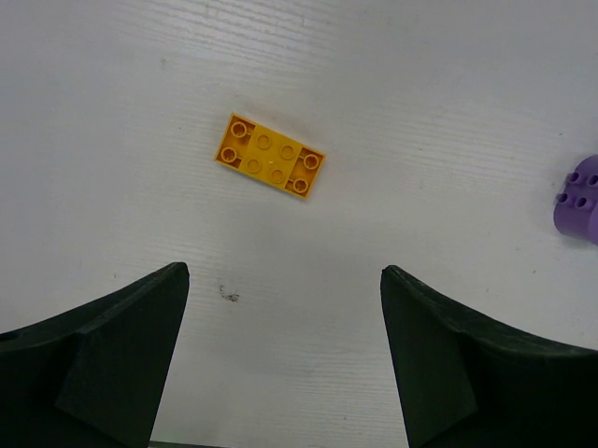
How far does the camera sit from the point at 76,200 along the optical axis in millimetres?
241

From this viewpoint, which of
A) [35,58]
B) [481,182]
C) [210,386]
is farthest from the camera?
[210,386]

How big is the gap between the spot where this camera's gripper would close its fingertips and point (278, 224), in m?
0.108

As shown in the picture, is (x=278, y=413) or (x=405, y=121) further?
(x=278, y=413)

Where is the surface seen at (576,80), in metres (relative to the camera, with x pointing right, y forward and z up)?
(0.192, 0.247, 0.102)

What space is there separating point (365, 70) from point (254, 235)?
0.433 feet

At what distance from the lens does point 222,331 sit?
0.896ft

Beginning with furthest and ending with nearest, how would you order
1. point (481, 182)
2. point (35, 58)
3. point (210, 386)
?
point (210, 386)
point (481, 182)
point (35, 58)

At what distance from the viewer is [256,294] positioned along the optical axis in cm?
26.8

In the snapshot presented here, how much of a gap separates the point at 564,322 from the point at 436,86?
0.220 meters

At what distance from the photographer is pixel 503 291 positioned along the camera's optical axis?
0.283 m

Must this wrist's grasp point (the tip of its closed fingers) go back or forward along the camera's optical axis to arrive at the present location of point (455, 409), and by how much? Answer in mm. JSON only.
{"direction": "back", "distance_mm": 71}

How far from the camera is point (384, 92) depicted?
0.239m

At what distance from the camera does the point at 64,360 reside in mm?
72

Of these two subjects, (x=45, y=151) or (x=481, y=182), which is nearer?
(x=45, y=151)

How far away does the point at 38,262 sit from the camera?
0.249 metres

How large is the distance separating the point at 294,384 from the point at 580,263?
244mm

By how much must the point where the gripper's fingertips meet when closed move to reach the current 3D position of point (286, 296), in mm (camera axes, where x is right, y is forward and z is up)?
(-1, 120, -32)

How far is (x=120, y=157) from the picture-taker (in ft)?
0.775

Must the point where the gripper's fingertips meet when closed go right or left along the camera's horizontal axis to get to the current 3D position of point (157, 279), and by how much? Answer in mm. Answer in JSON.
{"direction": "left", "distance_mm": 41}

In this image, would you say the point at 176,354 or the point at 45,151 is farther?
the point at 176,354

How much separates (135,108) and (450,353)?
0.227 meters

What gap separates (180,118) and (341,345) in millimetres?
202

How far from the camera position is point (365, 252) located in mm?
266

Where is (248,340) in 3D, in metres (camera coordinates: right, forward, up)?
(-0.036, 0.277, -0.084)

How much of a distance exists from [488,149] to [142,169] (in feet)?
0.776

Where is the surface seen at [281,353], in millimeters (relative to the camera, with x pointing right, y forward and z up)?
(-11, 282, -96)
